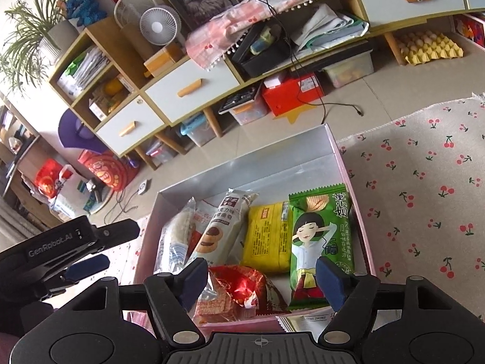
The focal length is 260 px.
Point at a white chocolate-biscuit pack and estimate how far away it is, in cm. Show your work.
Position in the image: (224, 228)
Endpoints: (210, 220), (239, 234)
Span in pixels = sqrt((239 - 210)^2 + (234 - 220)^2) = 32 px
True span ≈ 3.4 cm
Depth = focal length * true span / span in pixels = 260 * 3.4 / 32 = 27.6 cm
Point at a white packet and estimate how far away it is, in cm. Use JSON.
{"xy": [306, 321], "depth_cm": 15.0}
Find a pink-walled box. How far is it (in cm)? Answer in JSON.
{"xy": [334, 145], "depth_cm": 25.3}
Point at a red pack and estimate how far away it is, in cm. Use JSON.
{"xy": [241, 290], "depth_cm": 20.3}
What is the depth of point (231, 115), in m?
1.159
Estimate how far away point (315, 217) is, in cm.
20.3
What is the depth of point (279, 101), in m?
0.965
